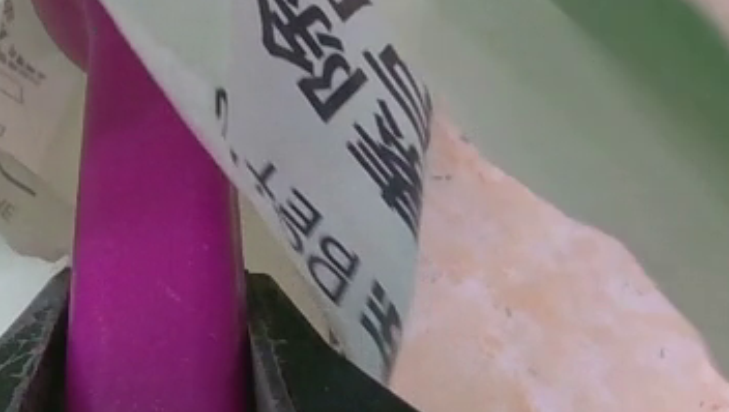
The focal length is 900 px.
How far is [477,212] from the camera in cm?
34.6

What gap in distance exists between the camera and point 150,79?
0.130 m

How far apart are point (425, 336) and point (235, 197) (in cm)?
21.6

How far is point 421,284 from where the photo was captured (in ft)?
1.099

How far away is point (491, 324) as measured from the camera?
33.6 cm

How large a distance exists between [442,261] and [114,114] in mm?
225

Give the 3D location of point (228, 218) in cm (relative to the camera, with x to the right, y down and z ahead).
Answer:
(-1.8, 0.2, 11.9)

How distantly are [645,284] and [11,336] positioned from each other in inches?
11.13

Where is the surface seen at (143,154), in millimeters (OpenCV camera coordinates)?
(-31, -7, 122)

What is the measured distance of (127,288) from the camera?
0.110 m

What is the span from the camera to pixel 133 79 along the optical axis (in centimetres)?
13.0

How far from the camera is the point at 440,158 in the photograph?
34.9 centimetres

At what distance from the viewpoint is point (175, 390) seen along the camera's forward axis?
4.06 inches

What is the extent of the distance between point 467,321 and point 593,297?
0.157 ft

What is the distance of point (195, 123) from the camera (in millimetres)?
122

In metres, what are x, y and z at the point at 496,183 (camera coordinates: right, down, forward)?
(0.048, -0.009, 0.351)
